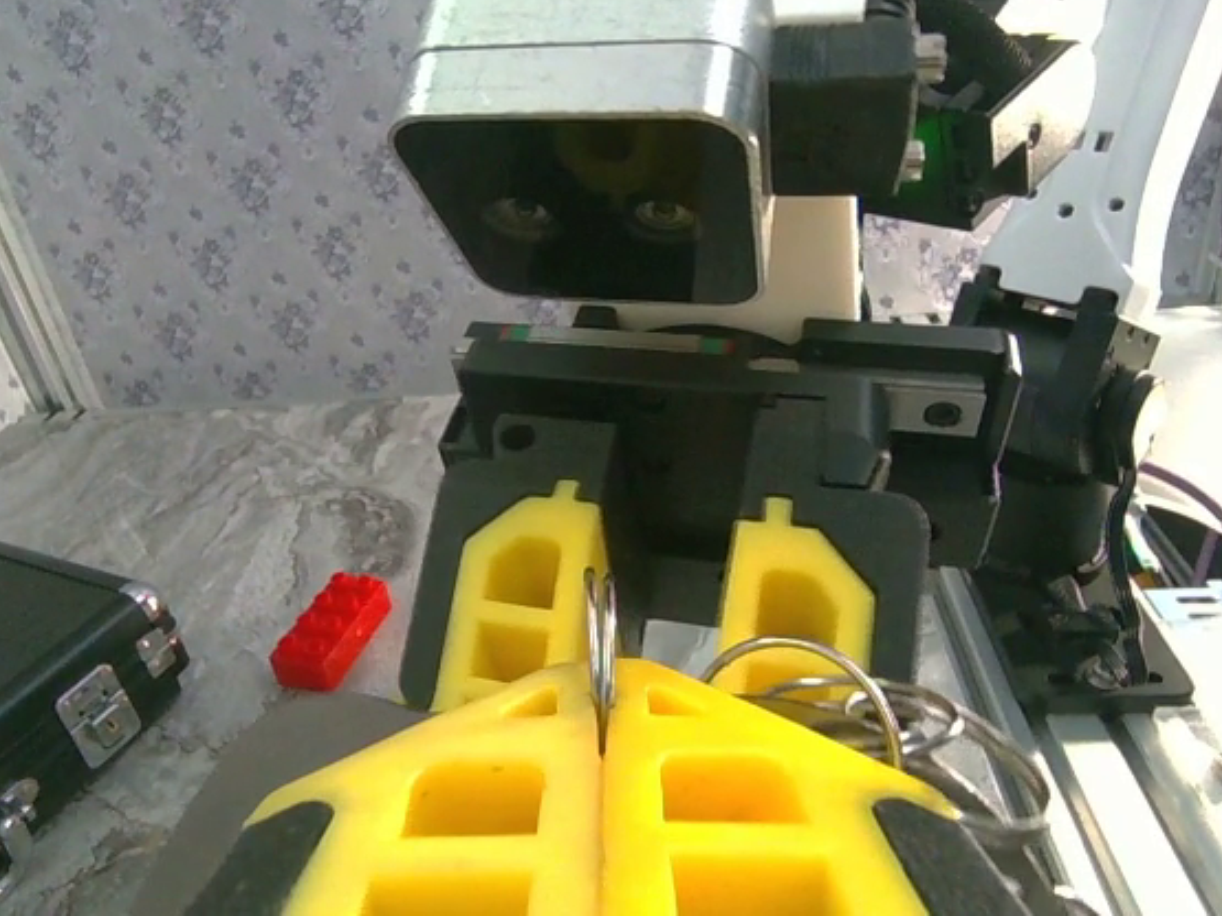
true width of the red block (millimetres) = 35
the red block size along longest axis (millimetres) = 66
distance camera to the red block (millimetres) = 430
